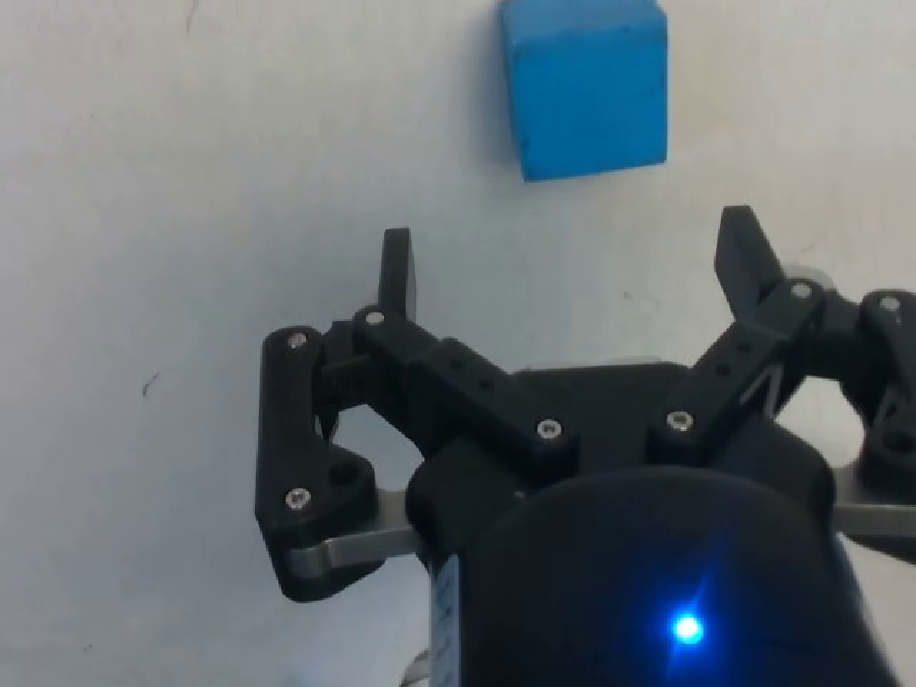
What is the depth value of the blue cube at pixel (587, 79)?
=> Roughly 28.1 cm.
